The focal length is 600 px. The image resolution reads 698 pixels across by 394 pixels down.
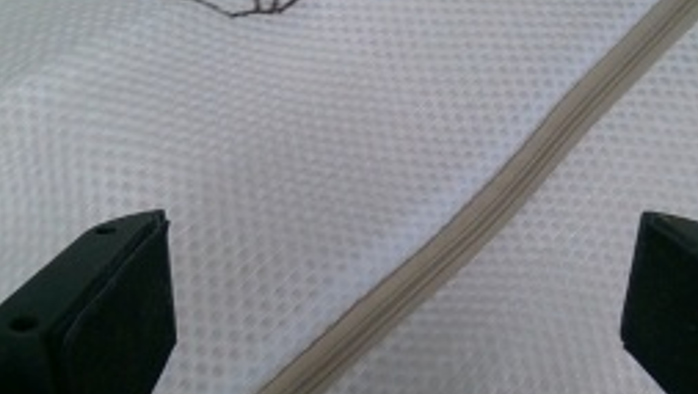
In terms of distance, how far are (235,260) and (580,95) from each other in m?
0.115

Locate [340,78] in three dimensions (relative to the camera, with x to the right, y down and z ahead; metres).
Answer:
(-0.002, -0.036, 0.189)

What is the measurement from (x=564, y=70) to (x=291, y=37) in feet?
0.281

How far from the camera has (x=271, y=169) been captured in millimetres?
181

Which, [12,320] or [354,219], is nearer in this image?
[12,320]

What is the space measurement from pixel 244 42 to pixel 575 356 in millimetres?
137

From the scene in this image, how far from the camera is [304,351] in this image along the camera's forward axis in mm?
161

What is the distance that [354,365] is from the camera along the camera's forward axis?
0.523 feet

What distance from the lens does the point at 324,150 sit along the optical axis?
0.182 metres

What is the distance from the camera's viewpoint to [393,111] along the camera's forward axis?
18.4 cm

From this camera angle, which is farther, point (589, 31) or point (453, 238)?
point (589, 31)

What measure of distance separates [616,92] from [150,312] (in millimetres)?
153

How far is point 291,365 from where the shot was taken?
0.160 metres

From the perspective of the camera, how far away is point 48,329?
68 mm

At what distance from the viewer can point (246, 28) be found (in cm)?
19.7

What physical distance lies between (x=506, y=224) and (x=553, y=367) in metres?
0.041

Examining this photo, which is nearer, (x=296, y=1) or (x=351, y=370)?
(x=351, y=370)

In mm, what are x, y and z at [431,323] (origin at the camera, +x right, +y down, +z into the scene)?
(23, 35, 163)

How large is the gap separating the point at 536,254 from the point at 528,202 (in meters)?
0.016

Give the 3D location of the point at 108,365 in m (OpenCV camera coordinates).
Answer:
(-0.032, 0.022, 0.079)

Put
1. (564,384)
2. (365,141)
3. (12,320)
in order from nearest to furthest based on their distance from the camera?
(12,320)
(564,384)
(365,141)

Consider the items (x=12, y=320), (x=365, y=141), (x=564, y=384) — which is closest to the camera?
(x=12, y=320)

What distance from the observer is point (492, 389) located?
0.511 ft
